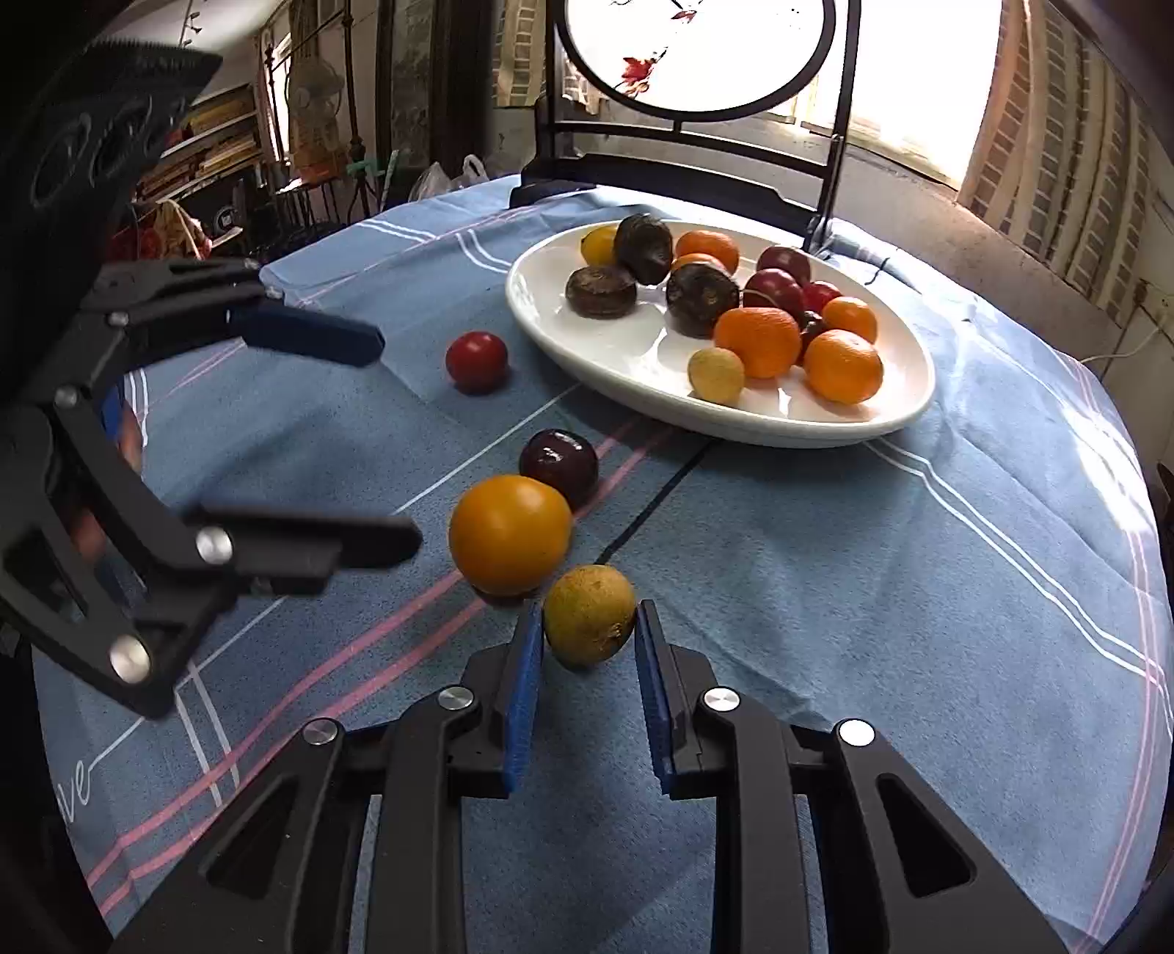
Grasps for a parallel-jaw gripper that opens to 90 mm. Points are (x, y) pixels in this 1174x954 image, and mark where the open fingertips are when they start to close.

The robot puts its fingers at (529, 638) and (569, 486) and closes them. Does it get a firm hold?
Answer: No

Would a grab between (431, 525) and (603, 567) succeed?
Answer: Yes

